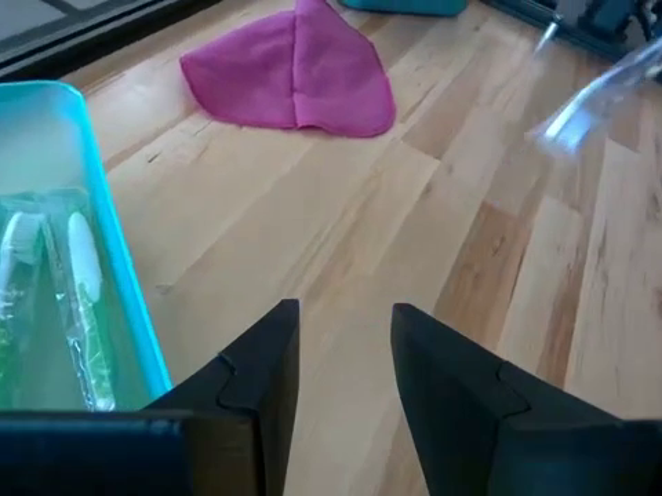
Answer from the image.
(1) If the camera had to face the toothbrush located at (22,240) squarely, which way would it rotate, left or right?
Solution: left
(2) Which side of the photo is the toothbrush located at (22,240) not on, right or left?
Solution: right
